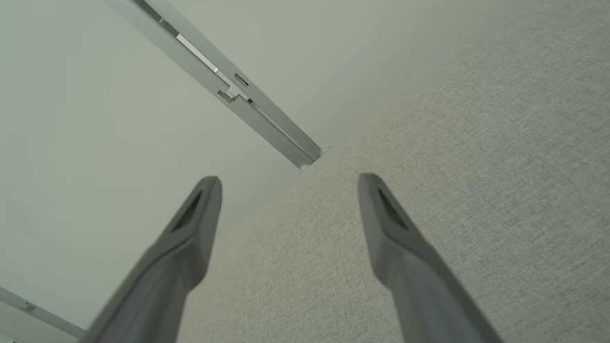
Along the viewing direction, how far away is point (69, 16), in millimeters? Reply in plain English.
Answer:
Roughly 622 mm from the viewpoint.
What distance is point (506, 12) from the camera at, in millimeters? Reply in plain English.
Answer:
392 mm, roughly.
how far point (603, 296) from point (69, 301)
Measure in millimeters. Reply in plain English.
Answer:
They're about 1291 mm apart.
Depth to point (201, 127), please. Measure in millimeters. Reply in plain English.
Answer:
Maybe 757 mm.
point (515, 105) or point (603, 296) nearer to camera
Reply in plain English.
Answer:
The nearer one is point (603, 296).
